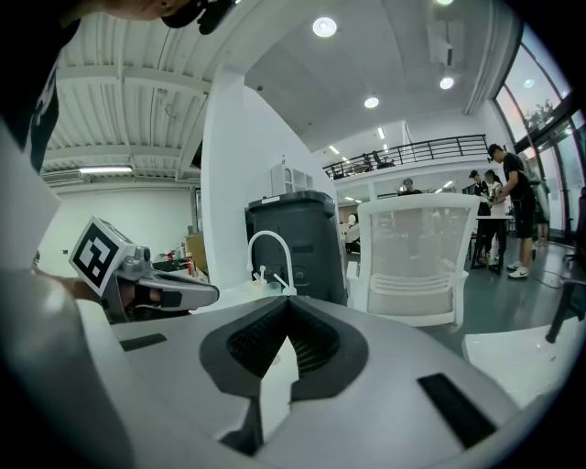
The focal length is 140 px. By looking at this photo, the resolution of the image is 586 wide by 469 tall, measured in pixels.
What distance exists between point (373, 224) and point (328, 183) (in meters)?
3.599

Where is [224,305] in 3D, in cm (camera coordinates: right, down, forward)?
(-33.6, 37.8, 60.4)

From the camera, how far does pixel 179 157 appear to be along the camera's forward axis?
2.039m

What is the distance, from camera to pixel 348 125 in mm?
4384

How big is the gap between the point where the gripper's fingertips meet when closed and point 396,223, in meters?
0.464

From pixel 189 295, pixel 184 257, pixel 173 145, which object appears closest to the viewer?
pixel 189 295

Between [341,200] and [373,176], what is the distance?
162.6cm

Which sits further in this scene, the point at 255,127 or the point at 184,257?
the point at 255,127

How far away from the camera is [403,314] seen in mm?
399

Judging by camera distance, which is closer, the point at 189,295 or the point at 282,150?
the point at 189,295

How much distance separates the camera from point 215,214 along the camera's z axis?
2.489 feet

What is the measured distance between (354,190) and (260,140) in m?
4.394

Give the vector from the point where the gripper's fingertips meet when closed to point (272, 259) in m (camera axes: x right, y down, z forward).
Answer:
(-0.119, 0.138, 0.770)

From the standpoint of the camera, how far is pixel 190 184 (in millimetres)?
3180

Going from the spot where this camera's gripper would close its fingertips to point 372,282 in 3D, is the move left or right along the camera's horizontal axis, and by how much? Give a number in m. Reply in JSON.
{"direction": "right", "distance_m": 0.342}

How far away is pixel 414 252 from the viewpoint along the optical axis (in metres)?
0.401

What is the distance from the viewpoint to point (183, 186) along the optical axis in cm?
306.3

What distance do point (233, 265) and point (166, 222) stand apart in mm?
3645

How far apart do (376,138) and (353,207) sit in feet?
9.958

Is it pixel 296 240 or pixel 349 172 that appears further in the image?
pixel 349 172

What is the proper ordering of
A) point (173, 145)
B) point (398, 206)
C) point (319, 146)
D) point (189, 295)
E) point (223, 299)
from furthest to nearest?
point (319, 146), point (173, 145), point (223, 299), point (398, 206), point (189, 295)

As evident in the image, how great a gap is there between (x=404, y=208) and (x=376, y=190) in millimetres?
5623

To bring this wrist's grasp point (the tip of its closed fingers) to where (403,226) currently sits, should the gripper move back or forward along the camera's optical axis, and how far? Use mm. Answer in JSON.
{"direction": "forward", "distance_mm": 283}

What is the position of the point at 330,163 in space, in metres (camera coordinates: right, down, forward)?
(1.782, -3.114, 5.957)

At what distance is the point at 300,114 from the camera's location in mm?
3906

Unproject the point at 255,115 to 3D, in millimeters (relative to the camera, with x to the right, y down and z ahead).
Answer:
(-646, -2060, 2027)

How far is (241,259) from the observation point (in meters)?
0.866
